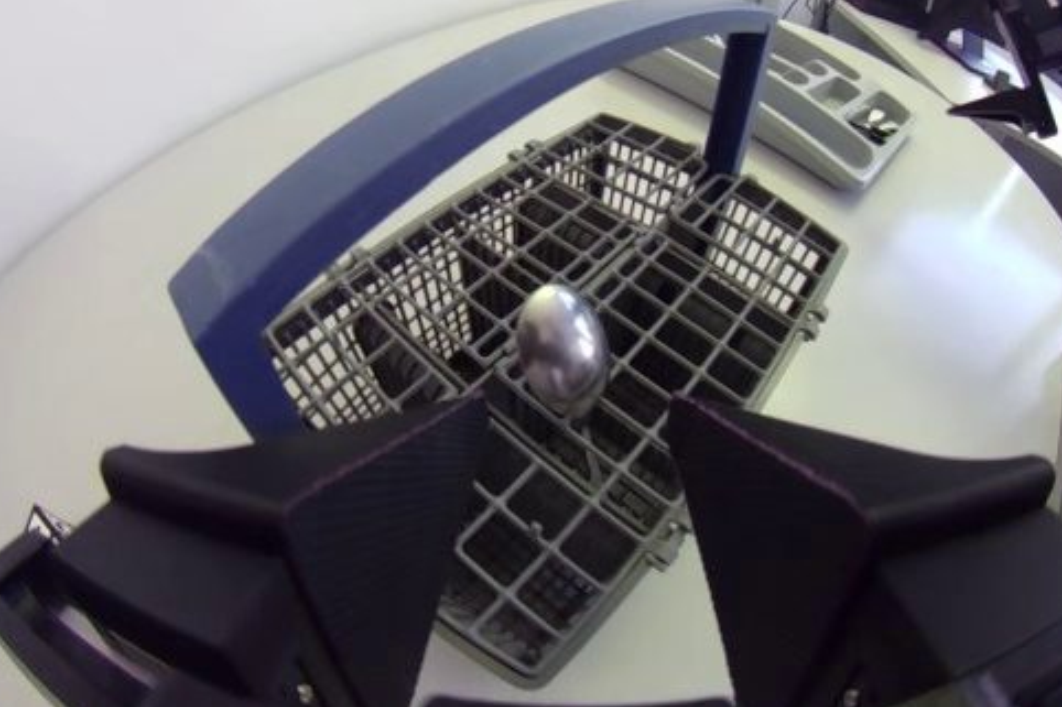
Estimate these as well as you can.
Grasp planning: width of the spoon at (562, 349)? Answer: 0.023 m
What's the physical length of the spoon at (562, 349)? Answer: 0.039 m
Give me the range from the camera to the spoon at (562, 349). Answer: 0.127 m
